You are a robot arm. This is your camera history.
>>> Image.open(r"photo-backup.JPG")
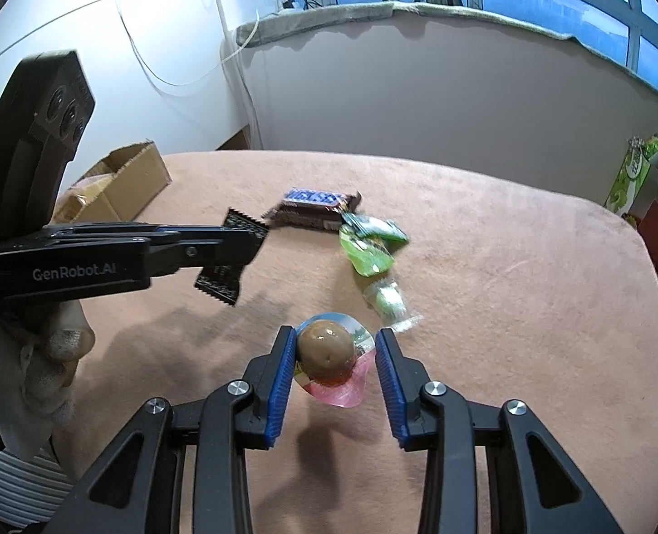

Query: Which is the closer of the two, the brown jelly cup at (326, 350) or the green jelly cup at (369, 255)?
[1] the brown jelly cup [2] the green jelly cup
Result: [1]
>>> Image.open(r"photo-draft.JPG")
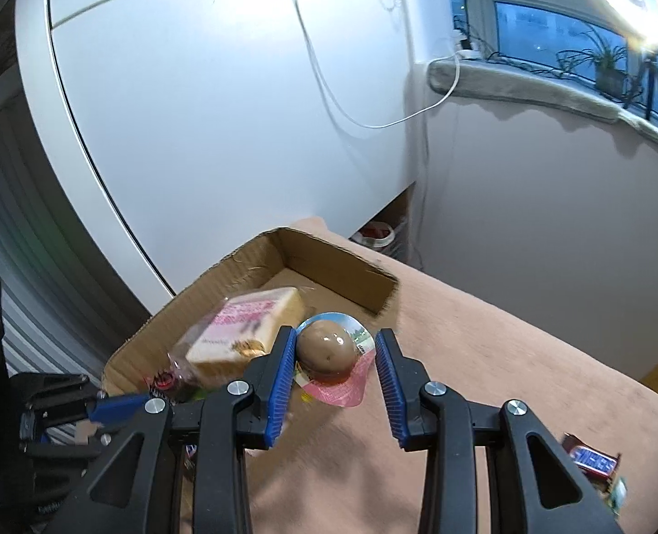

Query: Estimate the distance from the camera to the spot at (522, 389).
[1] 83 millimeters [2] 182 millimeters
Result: [2]
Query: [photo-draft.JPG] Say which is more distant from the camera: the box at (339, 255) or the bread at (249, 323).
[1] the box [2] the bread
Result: [1]
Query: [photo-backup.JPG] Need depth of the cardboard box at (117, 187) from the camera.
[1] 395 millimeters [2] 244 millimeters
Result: [2]
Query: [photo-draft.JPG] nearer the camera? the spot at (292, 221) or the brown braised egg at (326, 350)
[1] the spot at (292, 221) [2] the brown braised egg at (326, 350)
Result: [2]
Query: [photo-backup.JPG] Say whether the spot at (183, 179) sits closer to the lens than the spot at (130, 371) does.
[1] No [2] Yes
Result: [1]
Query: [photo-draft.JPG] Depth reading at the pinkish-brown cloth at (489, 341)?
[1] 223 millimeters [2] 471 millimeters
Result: [1]
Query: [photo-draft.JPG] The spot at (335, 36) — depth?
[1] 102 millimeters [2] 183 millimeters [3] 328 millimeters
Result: [3]
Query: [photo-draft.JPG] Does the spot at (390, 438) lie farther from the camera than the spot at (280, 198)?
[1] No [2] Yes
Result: [1]
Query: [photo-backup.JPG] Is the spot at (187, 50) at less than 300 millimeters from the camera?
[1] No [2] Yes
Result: [1]
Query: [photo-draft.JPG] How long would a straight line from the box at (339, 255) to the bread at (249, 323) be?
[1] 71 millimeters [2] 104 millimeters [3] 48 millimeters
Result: [2]
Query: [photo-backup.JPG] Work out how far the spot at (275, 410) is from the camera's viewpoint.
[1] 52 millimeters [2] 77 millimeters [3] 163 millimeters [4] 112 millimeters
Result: [2]
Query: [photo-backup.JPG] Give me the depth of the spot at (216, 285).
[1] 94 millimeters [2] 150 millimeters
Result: [2]
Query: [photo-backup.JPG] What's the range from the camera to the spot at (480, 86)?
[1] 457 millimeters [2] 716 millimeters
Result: [1]
